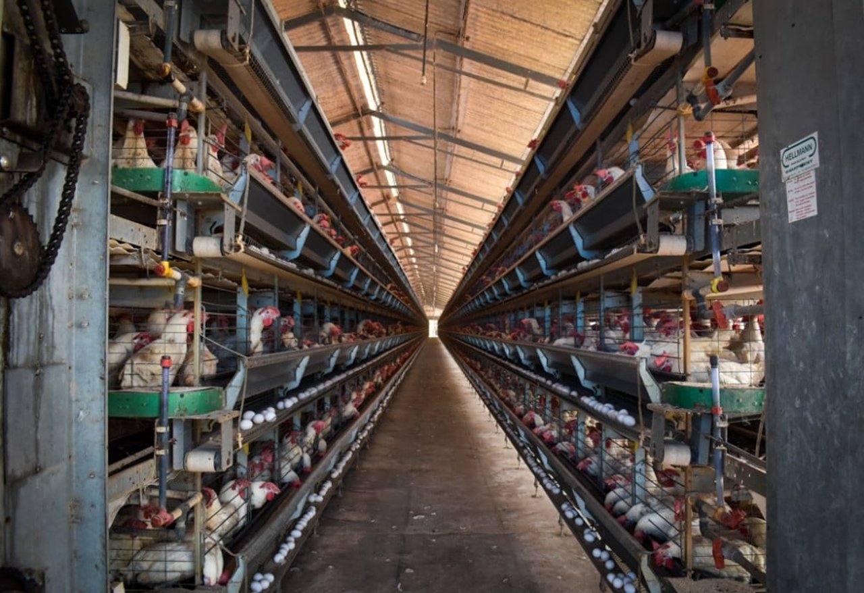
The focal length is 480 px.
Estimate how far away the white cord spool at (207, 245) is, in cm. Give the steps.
Edges: (191, 246), (222, 246)
Actual size ≈ 13.9 cm
Size in the image = 222 - 191 = 31 px
Depth = focal length · actual size / size in the image = 480 · 13.9 / 31 = 215.2 cm
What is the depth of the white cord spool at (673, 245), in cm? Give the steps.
Edges: (658, 245), (687, 245)
Actual size ≈ 12.7 cm
Size in the image = 687 - 658 = 29 px
Depth = focal length · actual size / size in the image = 480 · 12.7 / 29 = 210.2 cm
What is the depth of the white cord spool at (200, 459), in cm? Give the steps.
Edges: (185, 459), (221, 459)
Actual size ≈ 16.1 cm
Size in the image = 221 - 185 = 36 px
Depth = focal length · actual size / size in the image = 480 · 16.1 / 36 = 214.7 cm
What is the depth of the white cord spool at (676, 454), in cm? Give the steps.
Edges: (663, 454), (691, 454)
Actual size ≈ 11.7 cm
Size in the image = 691 - 663 = 28 px
Depth = focal length · actual size / size in the image = 480 · 11.7 / 28 = 200.6 cm
